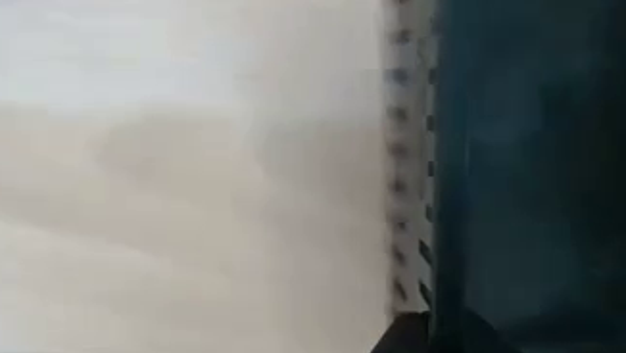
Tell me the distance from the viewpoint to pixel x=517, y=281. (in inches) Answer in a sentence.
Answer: The distance from the camera to pixel x=517, y=281 is 6.1 inches.
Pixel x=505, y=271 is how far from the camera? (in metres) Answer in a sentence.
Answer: Pixel x=505, y=271 lies at roughly 0.156 metres from the camera.
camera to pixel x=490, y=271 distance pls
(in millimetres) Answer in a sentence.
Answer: The range from the camera to pixel x=490, y=271 is 155 millimetres.
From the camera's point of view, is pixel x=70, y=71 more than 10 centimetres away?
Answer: yes
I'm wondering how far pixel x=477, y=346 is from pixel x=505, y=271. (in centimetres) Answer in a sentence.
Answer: The Euclidean distance from pixel x=505, y=271 to pixel x=477, y=346 measures 7.5 centimetres.
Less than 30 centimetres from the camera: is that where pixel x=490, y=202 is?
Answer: yes
